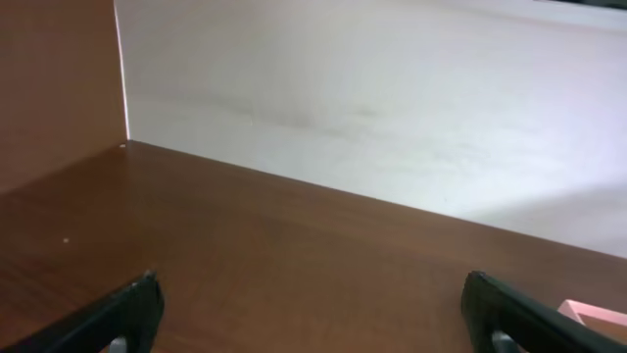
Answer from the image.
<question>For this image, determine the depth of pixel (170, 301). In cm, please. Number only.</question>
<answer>36.6</answer>
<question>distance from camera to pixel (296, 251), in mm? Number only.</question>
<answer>473</answer>
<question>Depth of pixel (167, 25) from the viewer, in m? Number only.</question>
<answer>0.617</answer>
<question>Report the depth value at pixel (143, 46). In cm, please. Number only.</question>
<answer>64.6</answer>
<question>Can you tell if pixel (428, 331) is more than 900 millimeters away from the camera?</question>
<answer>nope</answer>
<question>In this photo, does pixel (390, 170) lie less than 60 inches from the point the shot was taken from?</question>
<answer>yep</answer>
